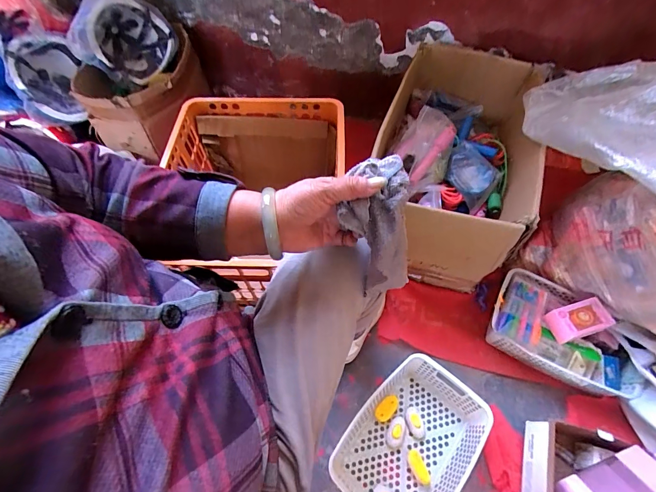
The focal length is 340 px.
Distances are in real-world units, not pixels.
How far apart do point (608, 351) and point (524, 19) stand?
82.8 centimetres

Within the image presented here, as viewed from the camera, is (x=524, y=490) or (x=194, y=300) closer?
(x=194, y=300)

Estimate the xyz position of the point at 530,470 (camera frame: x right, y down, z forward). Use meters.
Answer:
(0.391, 0.434, 0.662)

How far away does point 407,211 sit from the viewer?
64.2cm

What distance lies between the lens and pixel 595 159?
59.1cm

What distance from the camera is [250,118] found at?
0.895 m

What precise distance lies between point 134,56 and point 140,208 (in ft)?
3.519

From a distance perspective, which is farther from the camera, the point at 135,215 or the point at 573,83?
the point at 573,83

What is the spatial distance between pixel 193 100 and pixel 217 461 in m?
0.868

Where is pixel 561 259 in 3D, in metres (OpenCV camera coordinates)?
(0.532, 0.030, 0.782)

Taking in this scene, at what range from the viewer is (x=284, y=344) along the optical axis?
1.238ft

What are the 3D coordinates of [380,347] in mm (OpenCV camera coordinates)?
(126, 243, 821)

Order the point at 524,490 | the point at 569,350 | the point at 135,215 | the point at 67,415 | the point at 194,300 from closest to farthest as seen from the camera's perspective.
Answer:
the point at 67,415 < the point at 194,300 < the point at 135,215 < the point at 524,490 < the point at 569,350

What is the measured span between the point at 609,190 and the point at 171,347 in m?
0.835

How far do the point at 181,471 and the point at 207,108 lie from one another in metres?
0.867

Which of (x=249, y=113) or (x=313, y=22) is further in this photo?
(x=313, y=22)

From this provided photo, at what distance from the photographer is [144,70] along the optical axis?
107.3cm

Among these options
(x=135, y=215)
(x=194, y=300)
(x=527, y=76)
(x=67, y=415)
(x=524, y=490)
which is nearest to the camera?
(x=67, y=415)

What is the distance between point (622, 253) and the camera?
637 millimetres

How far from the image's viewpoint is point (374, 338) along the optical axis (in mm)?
831

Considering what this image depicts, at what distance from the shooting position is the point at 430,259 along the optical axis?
0.780 m

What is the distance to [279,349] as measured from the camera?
0.376 m

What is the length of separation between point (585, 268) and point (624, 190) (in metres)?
0.184
